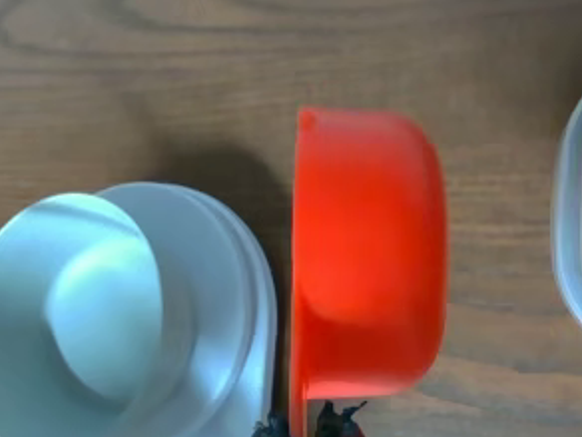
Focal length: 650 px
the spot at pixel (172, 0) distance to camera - 422 mm.
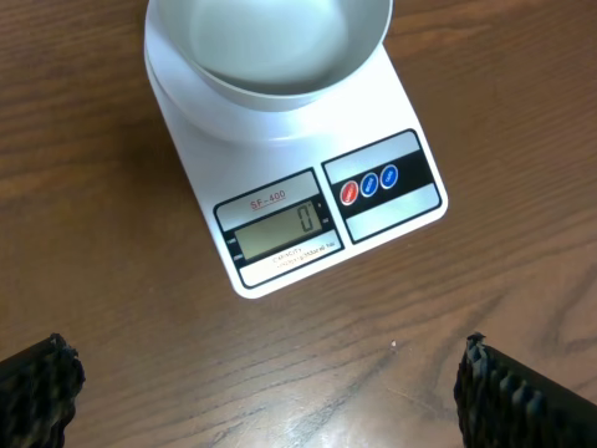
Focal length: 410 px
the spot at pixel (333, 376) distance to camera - 258 mm.
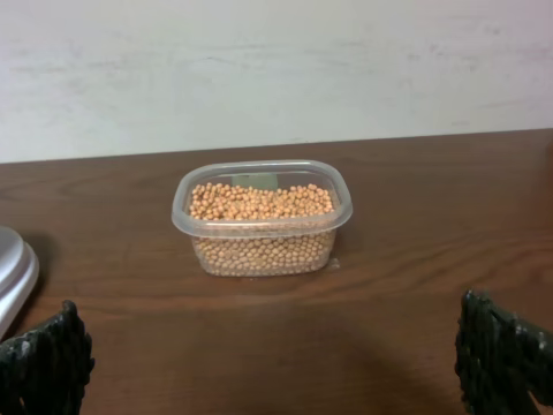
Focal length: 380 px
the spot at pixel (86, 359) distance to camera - 96 mm.
